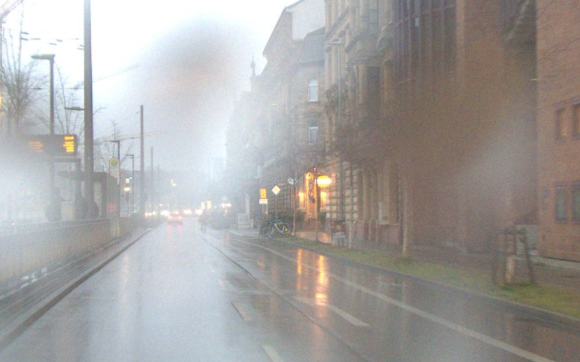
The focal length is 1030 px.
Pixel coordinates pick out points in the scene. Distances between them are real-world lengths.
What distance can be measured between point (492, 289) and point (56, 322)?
10.2 meters

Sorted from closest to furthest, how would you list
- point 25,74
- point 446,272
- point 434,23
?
1. point 25,74
2. point 446,272
3. point 434,23

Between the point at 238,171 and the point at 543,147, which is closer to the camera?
the point at 543,147

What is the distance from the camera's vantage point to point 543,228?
30.9 meters

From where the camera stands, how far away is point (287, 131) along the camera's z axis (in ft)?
234

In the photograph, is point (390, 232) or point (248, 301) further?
point (248, 301)

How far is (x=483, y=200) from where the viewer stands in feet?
121

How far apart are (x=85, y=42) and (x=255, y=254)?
120ft

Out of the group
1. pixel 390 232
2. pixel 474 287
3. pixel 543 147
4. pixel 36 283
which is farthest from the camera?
pixel 390 232

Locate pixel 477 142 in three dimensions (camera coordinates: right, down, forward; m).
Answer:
(6.47, -1.26, 36.88)

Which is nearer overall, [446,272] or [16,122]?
[16,122]

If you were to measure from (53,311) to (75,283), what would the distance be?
15.1 feet

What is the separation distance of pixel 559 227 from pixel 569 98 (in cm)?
325

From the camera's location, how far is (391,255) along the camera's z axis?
3527 centimetres

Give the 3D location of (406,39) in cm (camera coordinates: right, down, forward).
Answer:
(441, -516, 4029)

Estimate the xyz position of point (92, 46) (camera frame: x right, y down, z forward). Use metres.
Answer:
(-6.97, -4.56, 36.17)

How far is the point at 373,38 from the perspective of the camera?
50566 millimetres

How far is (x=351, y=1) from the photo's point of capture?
54.2 m

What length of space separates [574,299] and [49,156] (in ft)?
53.7

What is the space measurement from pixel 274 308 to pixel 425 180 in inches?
1105

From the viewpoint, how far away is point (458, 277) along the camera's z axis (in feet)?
83.7

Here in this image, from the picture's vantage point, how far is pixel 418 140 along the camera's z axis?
131 feet

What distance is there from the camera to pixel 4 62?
68.0 feet
